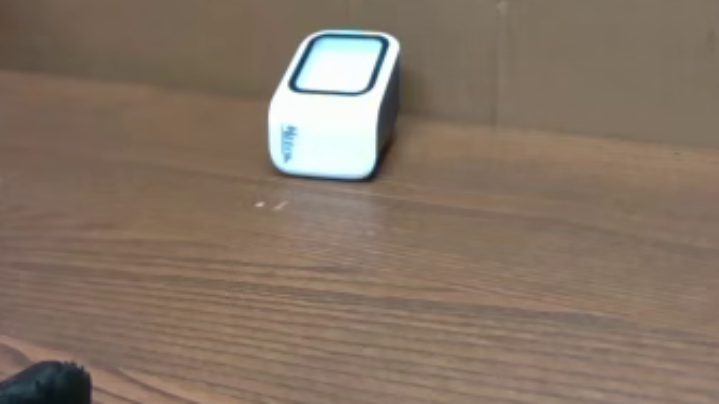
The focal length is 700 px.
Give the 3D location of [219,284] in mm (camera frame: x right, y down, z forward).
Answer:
(-86, 51, 454)

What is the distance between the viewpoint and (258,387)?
0.37 meters

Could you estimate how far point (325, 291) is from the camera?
1.446 feet

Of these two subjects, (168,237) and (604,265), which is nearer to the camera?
(604,265)

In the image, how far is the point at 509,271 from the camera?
444 millimetres

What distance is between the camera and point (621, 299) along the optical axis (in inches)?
16.11

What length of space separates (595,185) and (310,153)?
0.23 metres

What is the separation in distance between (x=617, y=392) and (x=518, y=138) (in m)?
0.31

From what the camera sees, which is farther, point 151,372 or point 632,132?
point 632,132

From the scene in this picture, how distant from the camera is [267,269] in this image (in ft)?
1.53

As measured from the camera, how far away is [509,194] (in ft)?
1.74

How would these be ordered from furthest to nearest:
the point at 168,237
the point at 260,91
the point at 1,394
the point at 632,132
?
the point at 260,91 > the point at 632,132 > the point at 168,237 > the point at 1,394

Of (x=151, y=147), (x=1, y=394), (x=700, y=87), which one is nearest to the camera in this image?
(x=1, y=394)

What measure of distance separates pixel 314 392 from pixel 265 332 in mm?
60

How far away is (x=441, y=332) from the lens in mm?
400

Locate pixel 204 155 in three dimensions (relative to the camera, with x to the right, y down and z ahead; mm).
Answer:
(-134, -42, 624)

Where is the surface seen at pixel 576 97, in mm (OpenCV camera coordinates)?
(195, -93, 606)

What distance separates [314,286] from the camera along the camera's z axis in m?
0.45

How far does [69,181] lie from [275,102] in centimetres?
18.6

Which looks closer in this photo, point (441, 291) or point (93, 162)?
point (441, 291)

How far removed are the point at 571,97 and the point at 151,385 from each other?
42.0 cm

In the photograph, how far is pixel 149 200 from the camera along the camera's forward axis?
558mm

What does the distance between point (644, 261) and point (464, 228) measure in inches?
4.85
